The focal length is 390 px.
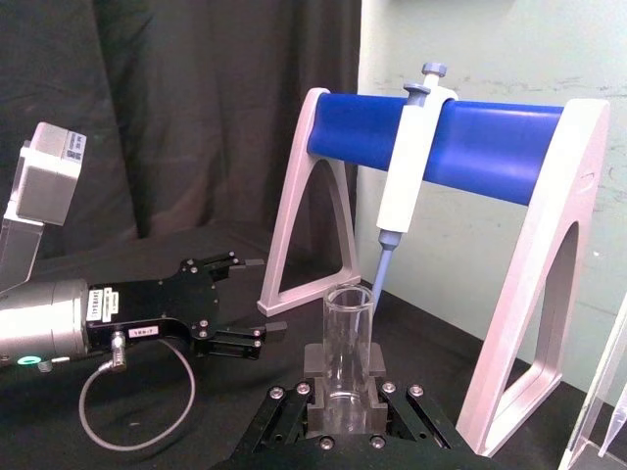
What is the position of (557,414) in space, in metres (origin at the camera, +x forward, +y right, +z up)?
(0.362, 0.232, -0.170)

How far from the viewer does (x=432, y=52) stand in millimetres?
720

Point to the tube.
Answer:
(346, 333)

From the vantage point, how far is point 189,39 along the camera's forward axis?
25.56 inches

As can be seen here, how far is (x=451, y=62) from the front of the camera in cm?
69.9

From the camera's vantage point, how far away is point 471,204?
0.748 m

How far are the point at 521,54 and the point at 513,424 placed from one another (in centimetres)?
55.4

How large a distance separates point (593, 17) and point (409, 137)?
44.8cm

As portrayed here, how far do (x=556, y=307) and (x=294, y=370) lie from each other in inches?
10.26

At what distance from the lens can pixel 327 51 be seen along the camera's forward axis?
766 mm

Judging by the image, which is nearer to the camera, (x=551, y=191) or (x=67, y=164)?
(x=67, y=164)

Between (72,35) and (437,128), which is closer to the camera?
(437,128)

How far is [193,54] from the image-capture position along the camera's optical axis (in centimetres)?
66.2

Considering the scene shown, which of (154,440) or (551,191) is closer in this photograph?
(551,191)

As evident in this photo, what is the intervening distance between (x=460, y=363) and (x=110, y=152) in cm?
60.5

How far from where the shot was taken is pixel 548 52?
1.908 ft

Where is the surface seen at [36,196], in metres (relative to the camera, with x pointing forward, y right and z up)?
(0.198, -0.143, 0.020)

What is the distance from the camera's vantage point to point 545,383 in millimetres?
375
